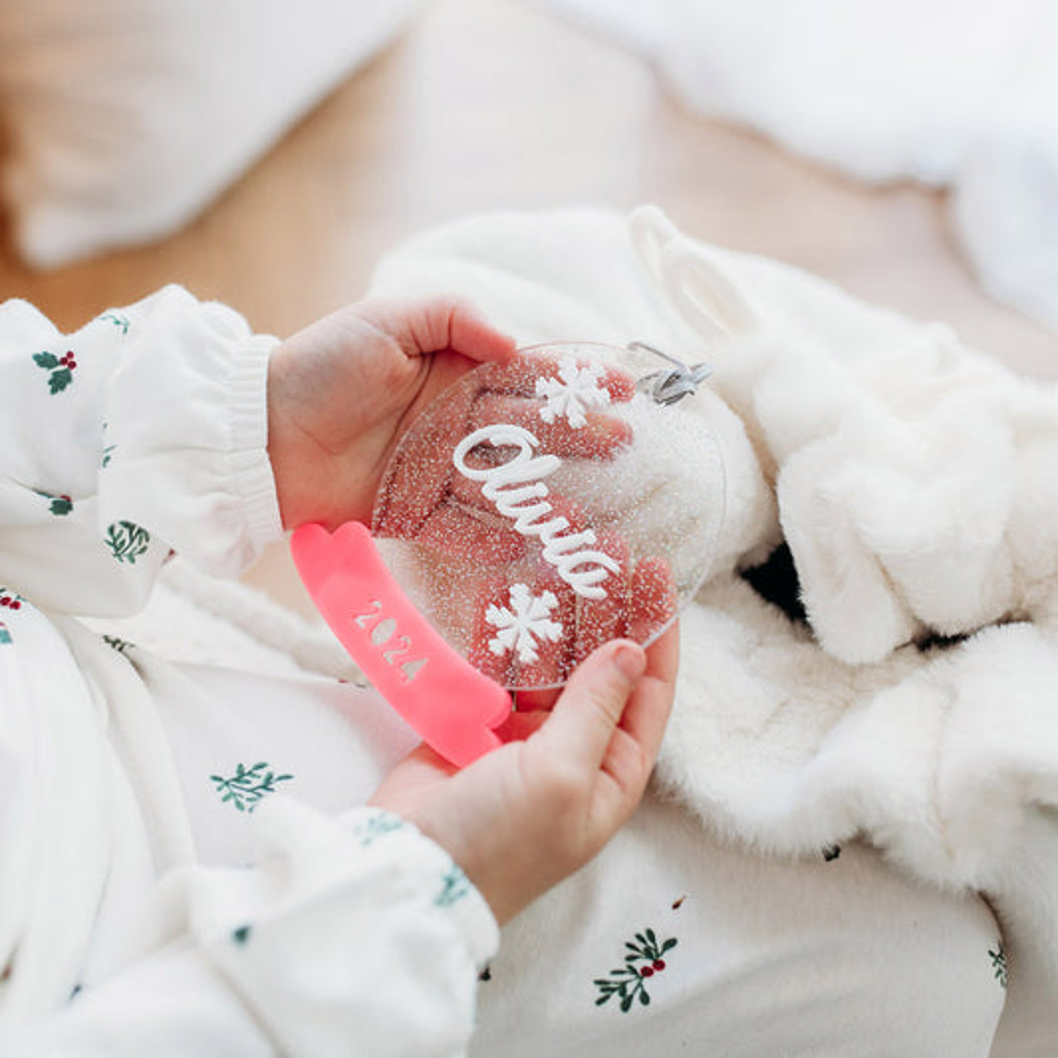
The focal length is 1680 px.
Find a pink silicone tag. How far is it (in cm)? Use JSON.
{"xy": [397, 644], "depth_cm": 37.9}
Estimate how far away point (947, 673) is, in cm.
38.2
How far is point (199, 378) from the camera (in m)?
0.397
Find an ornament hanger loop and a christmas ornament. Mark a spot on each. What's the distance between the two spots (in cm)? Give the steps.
Ornament hanger loop: pixel (671, 378), depth ≈ 38.3 cm
Christmas ornament: pixel (523, 534), depth ≈ 37.7 cm
Gap in the image plane ≈ 4.9 cm
Depth gap = 38.3 − 37.7 = 0.6 cm
Straight-line distance = √(gap in the image plane² + depth gap²) = √(4.9² + 0.6²) = 4.9 cm
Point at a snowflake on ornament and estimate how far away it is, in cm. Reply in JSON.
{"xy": [523, 624], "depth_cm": 37.4}
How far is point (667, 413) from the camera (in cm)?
38.2
